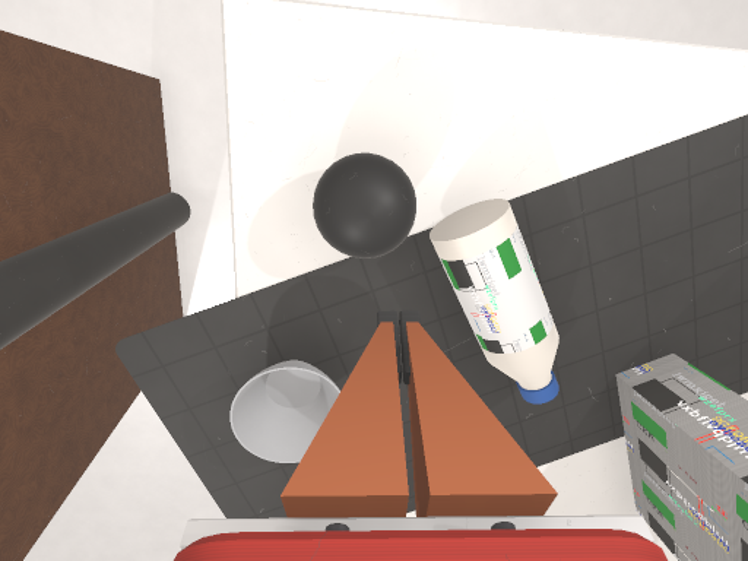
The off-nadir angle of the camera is 21°.
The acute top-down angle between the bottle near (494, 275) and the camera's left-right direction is 63°.
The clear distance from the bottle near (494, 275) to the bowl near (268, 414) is 10.8cm.
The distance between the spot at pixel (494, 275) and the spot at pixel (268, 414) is 20.8cm.
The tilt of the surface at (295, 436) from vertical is 25°.
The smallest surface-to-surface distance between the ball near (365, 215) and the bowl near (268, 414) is 8.6cm.
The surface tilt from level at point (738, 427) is 90°.
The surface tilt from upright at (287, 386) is 90°.
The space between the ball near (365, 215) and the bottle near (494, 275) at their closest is 1.8cm.
